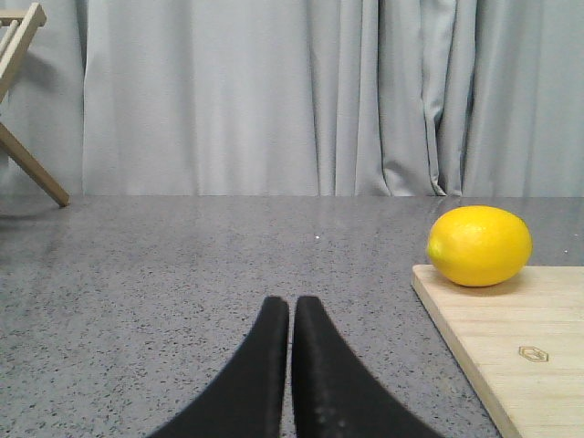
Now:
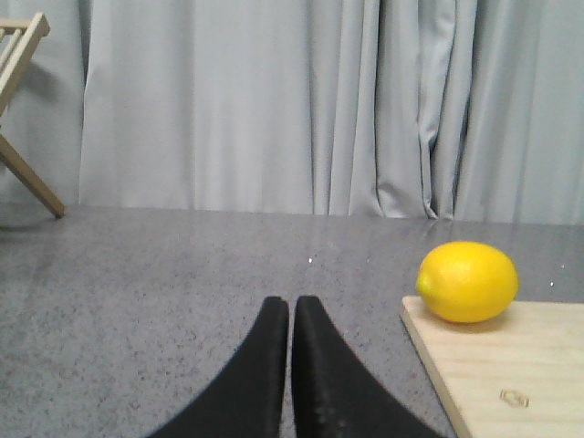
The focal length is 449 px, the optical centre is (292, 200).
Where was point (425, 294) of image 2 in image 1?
[436, 259]
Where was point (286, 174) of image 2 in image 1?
[291, 157]
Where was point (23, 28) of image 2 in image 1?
[19, 19]
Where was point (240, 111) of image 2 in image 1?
[241, 94]
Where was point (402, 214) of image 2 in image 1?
[410, 192]
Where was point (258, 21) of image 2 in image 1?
[256, 1]
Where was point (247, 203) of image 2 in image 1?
[252, 187]
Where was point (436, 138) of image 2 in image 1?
[442, 114]
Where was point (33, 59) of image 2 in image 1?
[30, 50]
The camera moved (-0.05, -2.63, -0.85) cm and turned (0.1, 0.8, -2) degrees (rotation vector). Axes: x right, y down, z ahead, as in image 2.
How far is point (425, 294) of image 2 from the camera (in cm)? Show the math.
Match in image 1: (436, 259)
Lens distortion: small
Corrected for the turn = (436, 259) rotated by (-0.1, -0.8, 2) degrees = (427, 264)
Shift in y = 264 - 294 = -30 px
Pixels from centre = 264 - 200 = 64 px
Depth = (focal length · move down - pixels from centre · move ahead) / shift = (449 · (-2.63) - 64 · (-0.85)) / (-30) = (-1180.87 - (-54.4)) / (-30) = -1126.47 / (-30) = 37.5 cm
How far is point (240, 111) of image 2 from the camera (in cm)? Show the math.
Match in image 1: (241, 94)
Lens distortion: small
Corrected for the turn = (241, 94) rotated by (-0.1, -0.8, 2) degrees = (238, 93)
Shift in y = 93 - 111 = -18 px
Pixels from centre = 93 - 200 = -107 px
Depth = (focal length · move down - pixels from centre · move ahead) / shift = (449 · (-2.63) - (-107) · (-0.85)) / (-18) = (-1180.87 - 90.95) / (-18) = -1271.82 / (-18) = 70.7 cm
